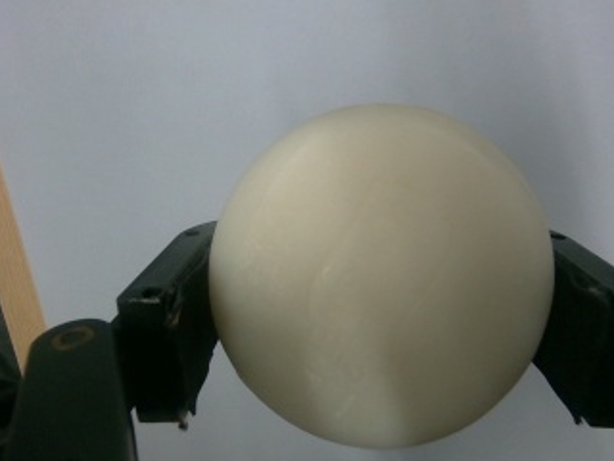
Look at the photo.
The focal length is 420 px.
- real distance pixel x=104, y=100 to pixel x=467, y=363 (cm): 18.1
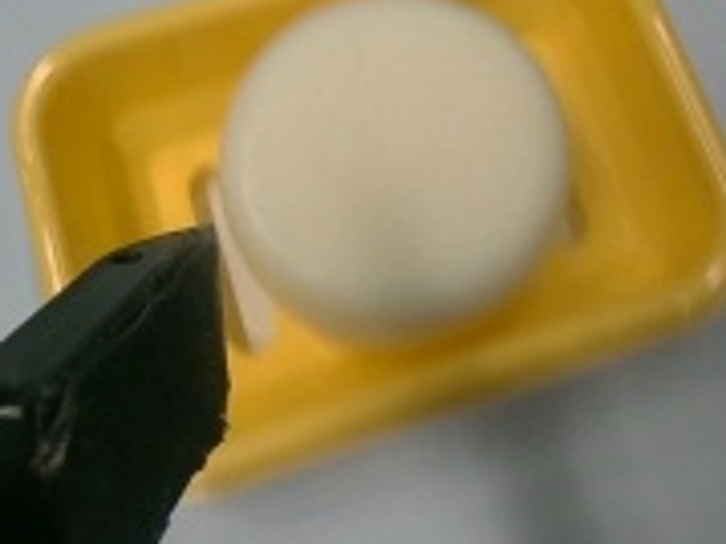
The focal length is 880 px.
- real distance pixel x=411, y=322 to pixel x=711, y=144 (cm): 6.6
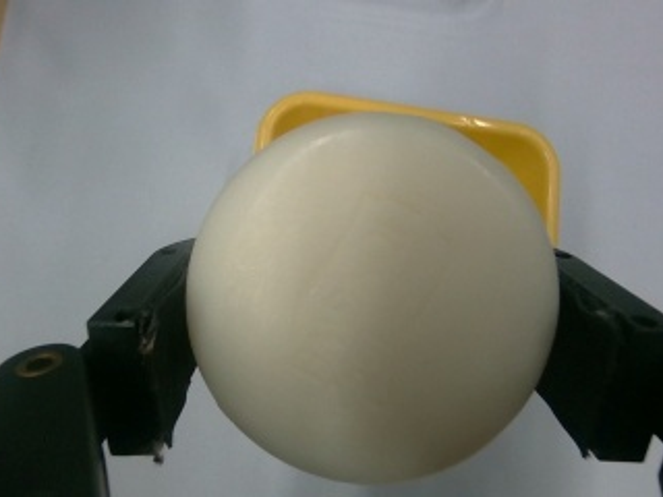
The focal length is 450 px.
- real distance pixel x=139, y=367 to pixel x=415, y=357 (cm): 3.8
